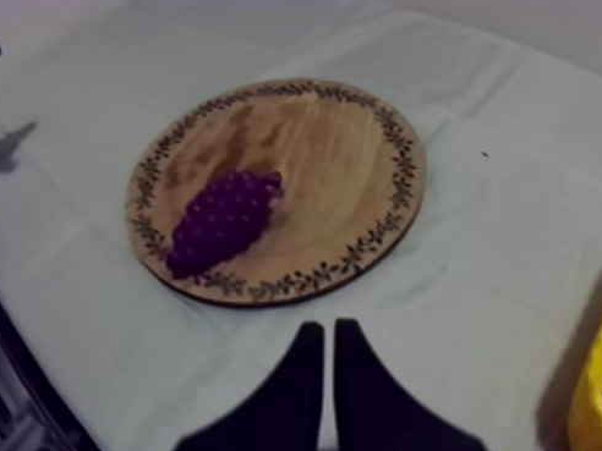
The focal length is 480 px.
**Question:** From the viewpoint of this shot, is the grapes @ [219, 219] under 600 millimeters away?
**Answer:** yes

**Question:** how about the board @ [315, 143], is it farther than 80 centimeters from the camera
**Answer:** no

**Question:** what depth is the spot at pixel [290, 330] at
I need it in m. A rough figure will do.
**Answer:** 0.37

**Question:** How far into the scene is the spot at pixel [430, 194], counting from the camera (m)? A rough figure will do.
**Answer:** 0.44

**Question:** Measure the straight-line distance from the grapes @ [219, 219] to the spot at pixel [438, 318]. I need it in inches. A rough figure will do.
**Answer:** 8

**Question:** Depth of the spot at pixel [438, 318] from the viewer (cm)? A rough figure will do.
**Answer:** 36

